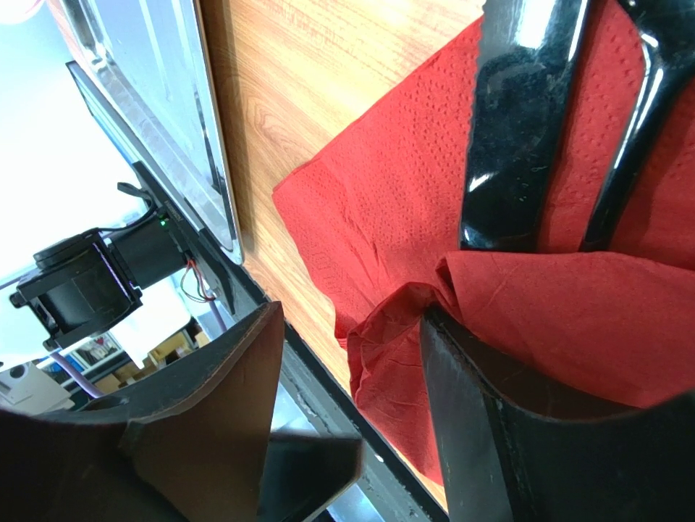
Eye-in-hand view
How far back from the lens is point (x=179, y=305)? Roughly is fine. I'd estimate 100 cm.
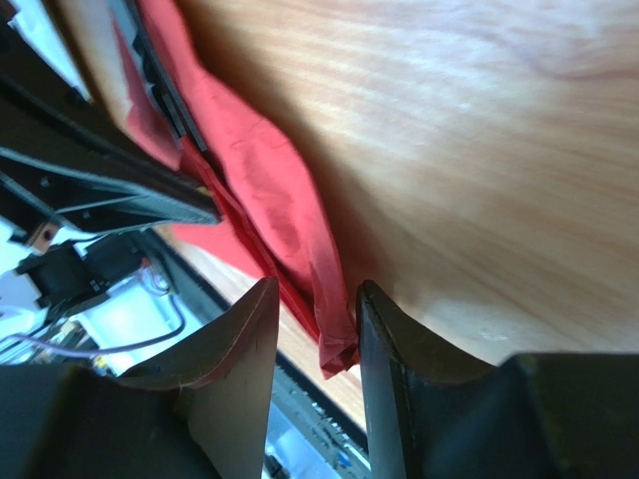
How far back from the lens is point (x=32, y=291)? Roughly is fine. I'd estimate 49 cm.
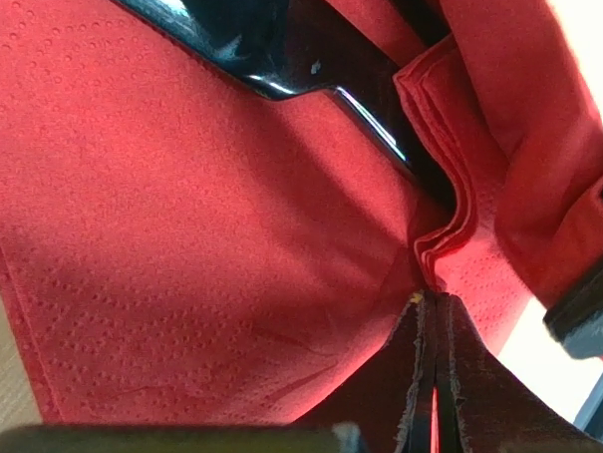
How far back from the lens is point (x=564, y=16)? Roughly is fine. I'd estimate 15 cm.
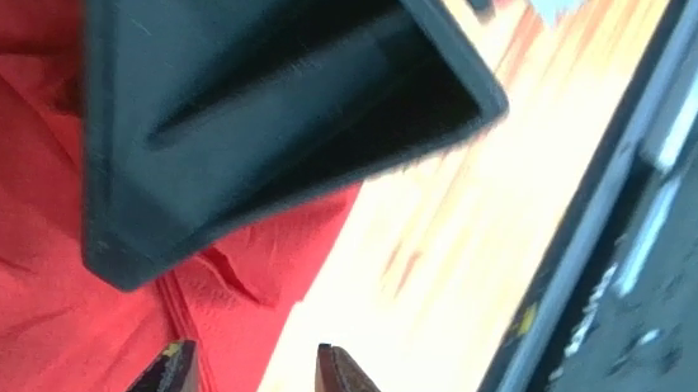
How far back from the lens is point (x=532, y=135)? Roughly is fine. I'd estimate 29 cm.
